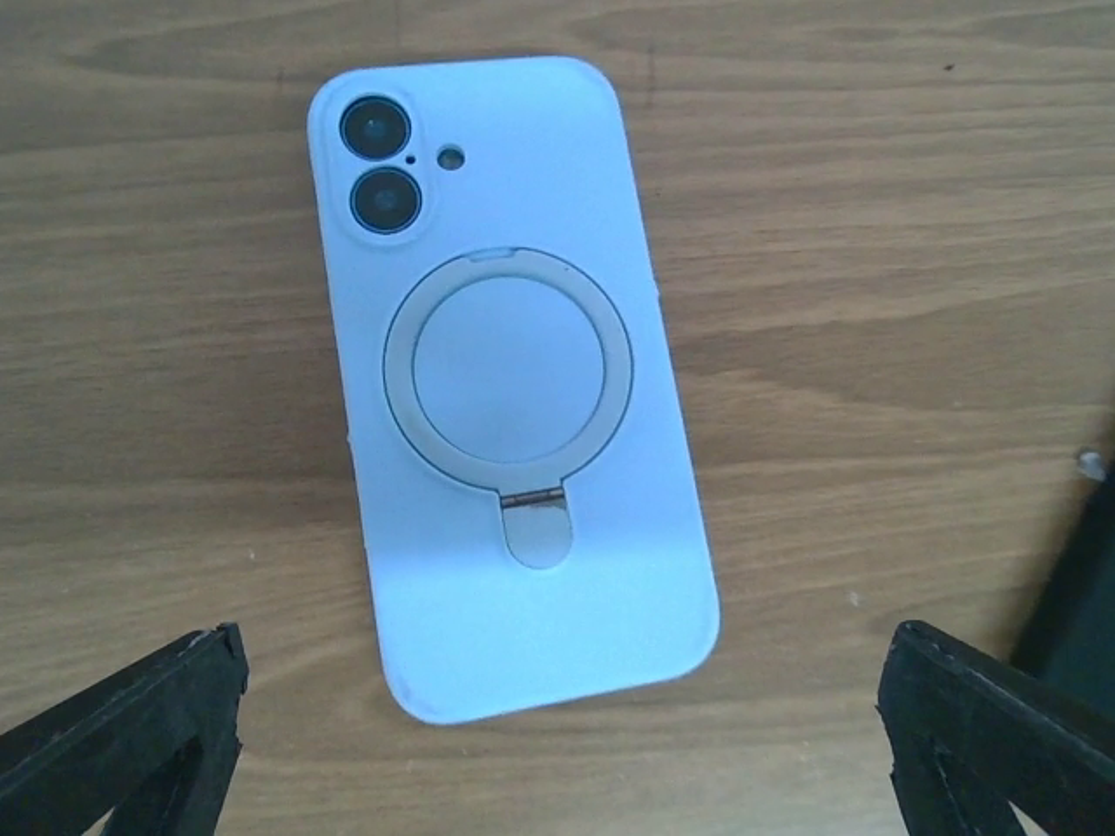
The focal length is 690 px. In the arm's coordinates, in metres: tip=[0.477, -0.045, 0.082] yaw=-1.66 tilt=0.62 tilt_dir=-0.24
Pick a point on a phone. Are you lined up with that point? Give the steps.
Phone: pixel (540, 561)
Going straight down, the gripper lands at: (534, 624)
Gap right in the picture ≈ 0.002 m
Gap up in the picture ≈ 0.014 m
Picture right, in the arm's axes = (cos(yaw), sin(yaw)) = (cos(-1.66), sin(-1.66)) = (-0.089, -0.996)
Picture up, in the arm's axes = (-sin(yaw), cos(yaw)) = (0.996, -0.089)
Move = gap right × picture right + gap up × picture up = 0.002 × (-0.089, -0.996) + 0.014 × (0.996, -0.089) = (0.014, -0.003) m
Goal = tip + move = (0.477, -0.045) + (0.014, -0.003) = (0.491, -0.048) m
Length of the move = √(0.014² + (-0.003)²) = 0.014 m
Lined up (within 0.02 m)? 0.014 < 0.02, so yes
